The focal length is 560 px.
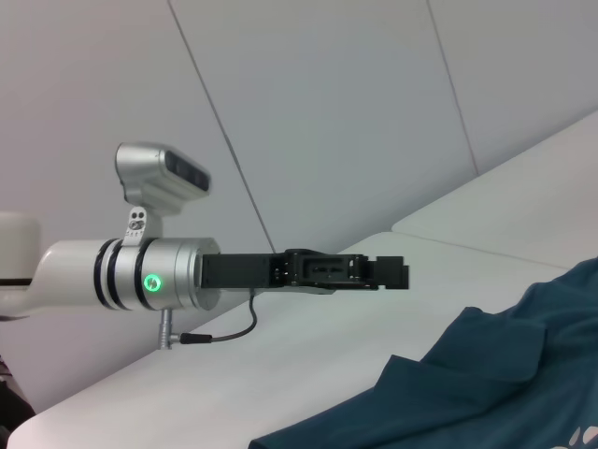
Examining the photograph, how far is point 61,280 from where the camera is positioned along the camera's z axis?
0.43 metres

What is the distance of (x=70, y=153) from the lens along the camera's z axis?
0.76 metres

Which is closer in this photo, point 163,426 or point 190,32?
point 163,426

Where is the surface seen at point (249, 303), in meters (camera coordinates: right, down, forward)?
(-0.082, 0.115, 0.845)

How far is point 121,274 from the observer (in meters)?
0.43

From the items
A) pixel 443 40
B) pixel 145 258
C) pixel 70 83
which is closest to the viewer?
pixel 145 258

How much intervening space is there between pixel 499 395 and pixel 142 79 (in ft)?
1.96

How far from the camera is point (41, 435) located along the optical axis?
690mm

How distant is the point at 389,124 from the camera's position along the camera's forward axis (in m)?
0.93

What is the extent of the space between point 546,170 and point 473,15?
0.29 m

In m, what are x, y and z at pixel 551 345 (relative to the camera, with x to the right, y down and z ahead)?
(0.201, 0.097, 0.464)

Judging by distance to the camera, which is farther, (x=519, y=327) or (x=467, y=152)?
(x=467, y=152)

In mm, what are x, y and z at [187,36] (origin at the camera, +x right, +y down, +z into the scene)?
(-161, -262, 786)

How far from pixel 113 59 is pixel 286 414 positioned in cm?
51.3

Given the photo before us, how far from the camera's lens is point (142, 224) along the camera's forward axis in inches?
17.74

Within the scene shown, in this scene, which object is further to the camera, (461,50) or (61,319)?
(461,50)

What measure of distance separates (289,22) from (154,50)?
0.20 metres

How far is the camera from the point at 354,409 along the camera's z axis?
1.599 feet

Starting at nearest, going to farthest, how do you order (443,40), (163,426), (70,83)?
(163,426) < (70,83) < (443,40)

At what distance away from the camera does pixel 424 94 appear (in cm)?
94.0

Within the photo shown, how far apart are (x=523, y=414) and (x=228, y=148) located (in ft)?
1.85

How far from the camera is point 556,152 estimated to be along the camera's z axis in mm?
931

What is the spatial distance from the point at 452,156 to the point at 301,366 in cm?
53.0
